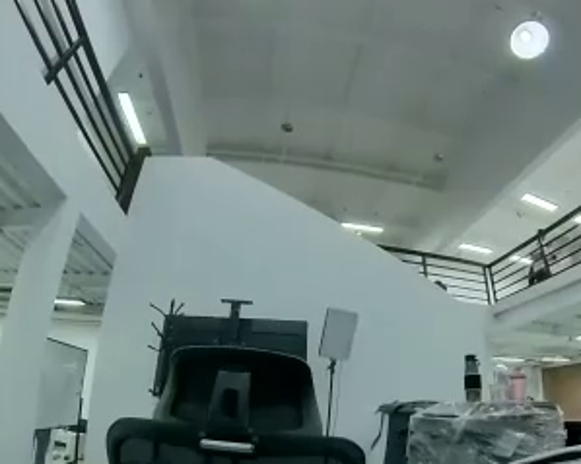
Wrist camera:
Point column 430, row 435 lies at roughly 1.02m from the camera.
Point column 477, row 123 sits 5.62m from the camera.
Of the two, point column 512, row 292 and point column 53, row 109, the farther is point column 512, row 292.
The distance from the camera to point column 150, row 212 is 2.96m.
